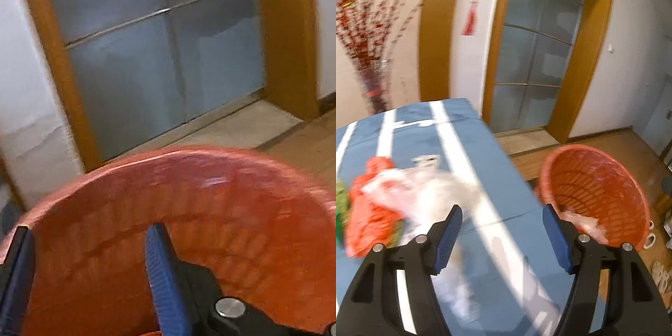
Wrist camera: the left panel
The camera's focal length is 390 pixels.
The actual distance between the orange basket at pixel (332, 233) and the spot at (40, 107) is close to 889 mm.
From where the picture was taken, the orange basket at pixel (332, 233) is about 270 mm away.
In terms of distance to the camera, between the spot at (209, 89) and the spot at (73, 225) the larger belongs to the spot at (209, 89).
